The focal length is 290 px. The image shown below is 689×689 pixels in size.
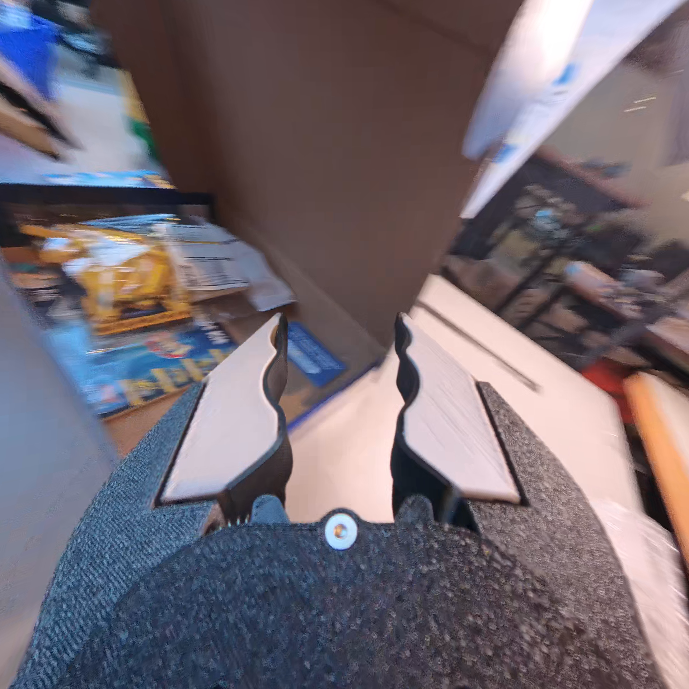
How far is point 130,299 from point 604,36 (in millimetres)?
576

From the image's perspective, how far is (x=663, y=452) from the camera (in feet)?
1.288

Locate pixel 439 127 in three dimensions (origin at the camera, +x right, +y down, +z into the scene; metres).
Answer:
(0.051, -0.118, 0.157)

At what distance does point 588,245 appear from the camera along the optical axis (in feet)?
9.611

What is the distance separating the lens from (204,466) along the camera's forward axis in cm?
6.6

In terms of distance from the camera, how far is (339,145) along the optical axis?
0.208 metres

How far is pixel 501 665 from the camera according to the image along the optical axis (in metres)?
0.038

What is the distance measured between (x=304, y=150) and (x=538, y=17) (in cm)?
18.2

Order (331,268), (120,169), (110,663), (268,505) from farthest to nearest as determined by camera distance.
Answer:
(120,169) → (331,268) → (268,505) → (110,663)

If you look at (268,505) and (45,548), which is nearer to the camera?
(268,505)

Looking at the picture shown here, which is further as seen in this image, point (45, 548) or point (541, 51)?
point (45, 548)

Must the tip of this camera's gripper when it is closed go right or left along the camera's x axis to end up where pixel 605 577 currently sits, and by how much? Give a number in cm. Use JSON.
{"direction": "right", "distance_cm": 4.5}

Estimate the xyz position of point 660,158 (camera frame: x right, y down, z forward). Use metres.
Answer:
(2.848, -1.682, 2.608)

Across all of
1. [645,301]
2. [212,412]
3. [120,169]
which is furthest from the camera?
[645,301]

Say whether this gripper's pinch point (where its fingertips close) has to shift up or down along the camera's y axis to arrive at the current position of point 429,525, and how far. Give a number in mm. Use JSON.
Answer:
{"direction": "down", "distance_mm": 47}

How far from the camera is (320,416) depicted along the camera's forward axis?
28.2 cm

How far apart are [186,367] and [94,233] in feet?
0.505

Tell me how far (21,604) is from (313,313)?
28.9cm

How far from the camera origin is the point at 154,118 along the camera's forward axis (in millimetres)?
287

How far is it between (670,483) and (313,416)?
0.450 meters

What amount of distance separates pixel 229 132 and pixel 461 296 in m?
0.518

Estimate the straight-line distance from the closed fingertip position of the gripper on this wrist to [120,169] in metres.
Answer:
0.527

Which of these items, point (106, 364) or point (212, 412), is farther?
point (106, 364)

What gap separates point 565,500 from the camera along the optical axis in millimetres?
60

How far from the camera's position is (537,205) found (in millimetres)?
2556

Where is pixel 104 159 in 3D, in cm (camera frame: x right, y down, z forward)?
(-37.6, -28.9, 45.3)

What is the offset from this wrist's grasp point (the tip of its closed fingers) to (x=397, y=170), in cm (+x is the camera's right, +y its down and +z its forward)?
(3.4, -9.9, 3.6)
